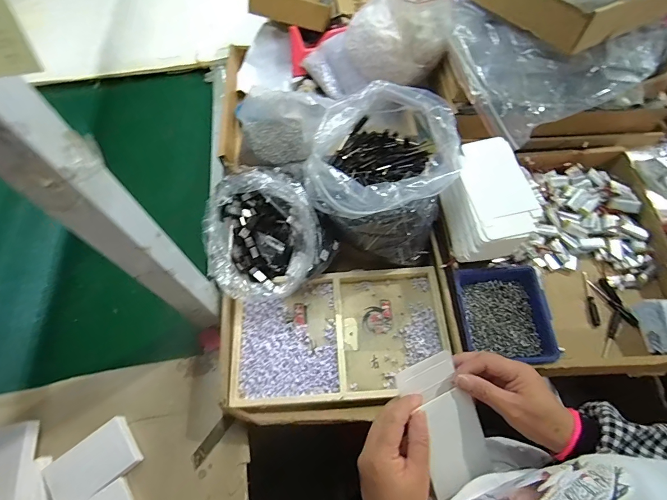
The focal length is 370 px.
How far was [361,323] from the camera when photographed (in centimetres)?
58.6

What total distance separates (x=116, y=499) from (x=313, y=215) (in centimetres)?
47.7

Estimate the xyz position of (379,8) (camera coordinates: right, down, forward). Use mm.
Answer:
(84, -440, 673)

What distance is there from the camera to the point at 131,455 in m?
0.515

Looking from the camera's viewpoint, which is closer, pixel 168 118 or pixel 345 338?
pixel 345 338

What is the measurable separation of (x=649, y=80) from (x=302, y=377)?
72.3cm

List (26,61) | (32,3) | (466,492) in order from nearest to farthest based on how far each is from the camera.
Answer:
(26,61)
(466,492)
(32,3)

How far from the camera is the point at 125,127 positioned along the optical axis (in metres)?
0.819

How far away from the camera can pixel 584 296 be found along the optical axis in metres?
0.589

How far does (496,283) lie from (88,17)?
1.281 m

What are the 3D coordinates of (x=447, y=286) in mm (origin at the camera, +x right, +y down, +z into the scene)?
(172, 55, 555)

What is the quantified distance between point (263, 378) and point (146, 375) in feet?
0.633

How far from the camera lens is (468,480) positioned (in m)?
0.379

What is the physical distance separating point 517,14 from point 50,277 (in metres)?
0.908

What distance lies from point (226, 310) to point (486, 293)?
0.396 metres

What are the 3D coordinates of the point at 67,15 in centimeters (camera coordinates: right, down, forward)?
(-74.5, -65.4, 103.1)

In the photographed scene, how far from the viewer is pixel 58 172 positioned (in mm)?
258

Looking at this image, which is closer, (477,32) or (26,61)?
(26,61)

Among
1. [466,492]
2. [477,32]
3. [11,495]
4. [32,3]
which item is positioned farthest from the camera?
[32,3]

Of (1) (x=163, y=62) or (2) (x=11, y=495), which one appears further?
(1) (x=163, y=62)

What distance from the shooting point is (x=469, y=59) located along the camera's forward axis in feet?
1.982

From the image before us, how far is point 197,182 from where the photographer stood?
30.37 inches

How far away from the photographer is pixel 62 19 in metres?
1.027
